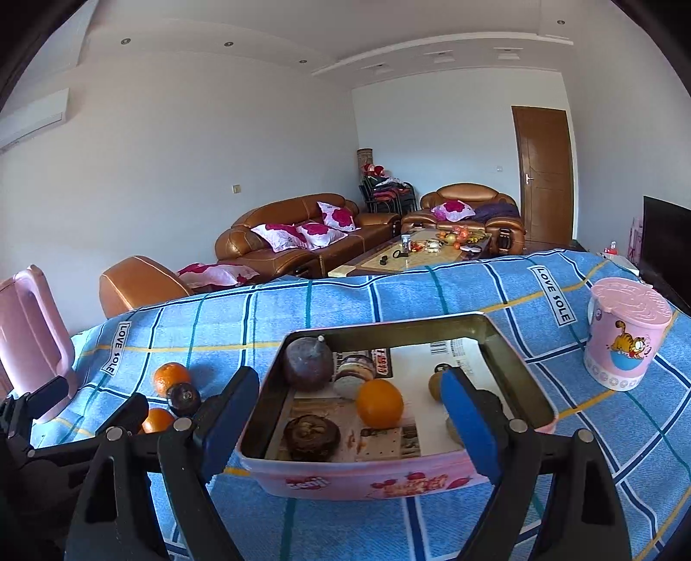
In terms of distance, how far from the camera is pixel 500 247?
2.672 m

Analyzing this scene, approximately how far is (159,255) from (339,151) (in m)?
3.027

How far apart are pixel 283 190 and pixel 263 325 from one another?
3.034 meters

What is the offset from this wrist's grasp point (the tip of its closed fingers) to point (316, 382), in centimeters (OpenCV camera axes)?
(-2.9, 3.9, 9.4)

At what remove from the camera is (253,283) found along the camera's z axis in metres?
1.556

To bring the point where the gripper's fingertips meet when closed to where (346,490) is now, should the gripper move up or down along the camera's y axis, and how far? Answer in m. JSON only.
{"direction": "down", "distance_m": 0.078}

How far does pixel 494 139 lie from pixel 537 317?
416.4cm

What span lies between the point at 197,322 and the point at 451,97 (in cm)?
453.8

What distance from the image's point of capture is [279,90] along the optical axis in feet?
8.393

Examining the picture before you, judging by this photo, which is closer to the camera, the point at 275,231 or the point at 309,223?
the point at 275,231

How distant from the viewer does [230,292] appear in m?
0.338

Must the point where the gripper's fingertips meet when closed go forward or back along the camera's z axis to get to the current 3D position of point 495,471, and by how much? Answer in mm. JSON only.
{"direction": "back", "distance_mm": 73}

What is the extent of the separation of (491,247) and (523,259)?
2.784m

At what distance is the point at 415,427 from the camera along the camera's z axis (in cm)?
18.4

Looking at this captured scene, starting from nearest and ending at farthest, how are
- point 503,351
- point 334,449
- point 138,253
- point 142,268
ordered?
point 334,449, point 503,351, point 142,268, point 138,253

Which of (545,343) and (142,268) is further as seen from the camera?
(142,268)

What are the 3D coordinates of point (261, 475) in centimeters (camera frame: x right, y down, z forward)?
(-5.2, 10.7, 12.6)

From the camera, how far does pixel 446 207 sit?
123.37 inches

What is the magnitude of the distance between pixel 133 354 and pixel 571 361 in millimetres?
557

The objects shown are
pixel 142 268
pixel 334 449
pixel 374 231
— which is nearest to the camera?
pixel 334 449

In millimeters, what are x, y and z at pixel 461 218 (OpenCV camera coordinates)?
(1391, -970, 2979)

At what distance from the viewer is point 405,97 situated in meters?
3.376

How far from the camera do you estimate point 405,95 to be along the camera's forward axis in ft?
10.989

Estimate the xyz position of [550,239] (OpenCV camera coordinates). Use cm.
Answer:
(314.6, -89.8, 317.8)

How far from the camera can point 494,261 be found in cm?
32.4

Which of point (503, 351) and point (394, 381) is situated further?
point (394, 381)

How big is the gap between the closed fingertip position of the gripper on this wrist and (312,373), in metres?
0.101
